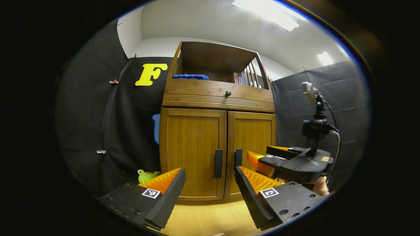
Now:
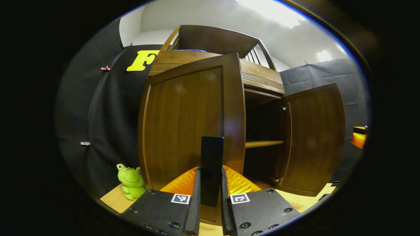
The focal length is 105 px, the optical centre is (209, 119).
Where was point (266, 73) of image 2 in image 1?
[258, 94]
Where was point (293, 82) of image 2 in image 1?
[291, 89]
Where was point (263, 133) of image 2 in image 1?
hidden
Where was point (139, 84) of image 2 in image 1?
[150, 99]
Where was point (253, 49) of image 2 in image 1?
[251, 63]
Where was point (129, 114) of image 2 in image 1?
[142, 126]
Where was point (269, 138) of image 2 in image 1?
hidden
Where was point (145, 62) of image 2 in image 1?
[152, 77]
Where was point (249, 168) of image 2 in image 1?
hidden
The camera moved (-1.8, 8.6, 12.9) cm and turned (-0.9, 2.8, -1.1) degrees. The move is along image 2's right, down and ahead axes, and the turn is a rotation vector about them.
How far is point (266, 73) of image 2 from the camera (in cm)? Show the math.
Match in image 1: (258, 94)
Lens distortion: too large to triangulate
Depth by eye ≈ 38.8 cm
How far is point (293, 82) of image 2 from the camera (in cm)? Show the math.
Match in image 1: (291, 89)
Lens distortion: too large to triangulate
Depth by eye ≈ 93.0 cm
